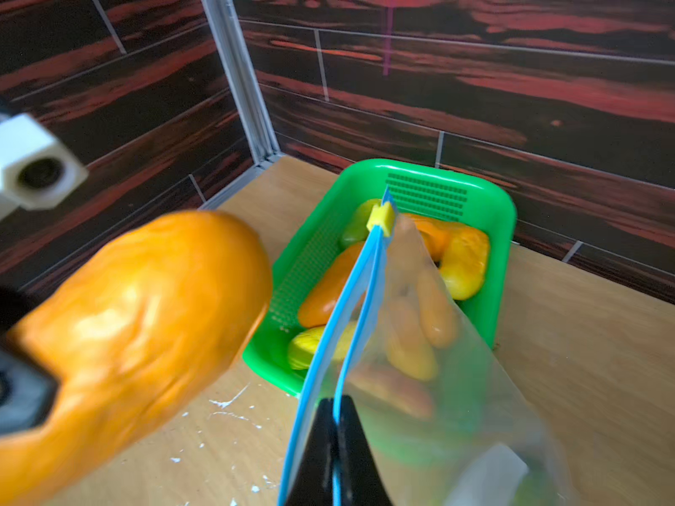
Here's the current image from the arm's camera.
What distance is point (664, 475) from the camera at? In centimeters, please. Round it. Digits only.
29
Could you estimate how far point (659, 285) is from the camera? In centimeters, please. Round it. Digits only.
39
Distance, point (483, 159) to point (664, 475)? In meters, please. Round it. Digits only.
0.38
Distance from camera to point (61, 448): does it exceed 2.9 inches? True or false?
true
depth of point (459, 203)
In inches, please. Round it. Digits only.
18
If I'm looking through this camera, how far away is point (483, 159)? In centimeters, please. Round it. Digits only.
43
